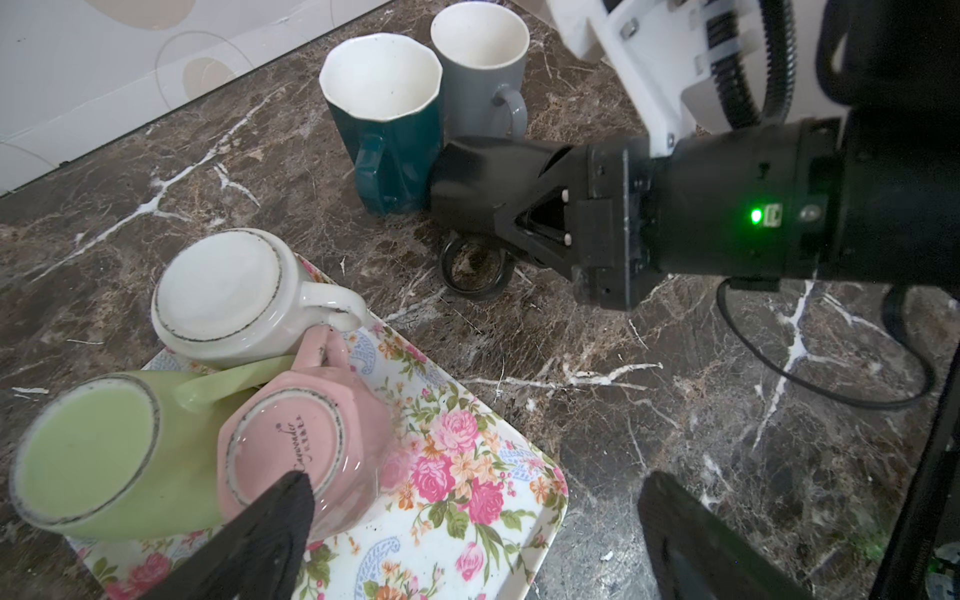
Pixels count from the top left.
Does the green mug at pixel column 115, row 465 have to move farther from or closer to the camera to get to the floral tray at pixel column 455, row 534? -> Farther.
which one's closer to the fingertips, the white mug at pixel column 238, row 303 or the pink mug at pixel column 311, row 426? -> The pink mug.
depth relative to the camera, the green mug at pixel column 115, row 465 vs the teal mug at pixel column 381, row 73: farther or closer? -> Closer.
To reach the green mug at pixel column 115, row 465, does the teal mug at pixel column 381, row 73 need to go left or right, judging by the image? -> Left.
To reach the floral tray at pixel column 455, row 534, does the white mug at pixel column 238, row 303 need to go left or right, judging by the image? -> Right.
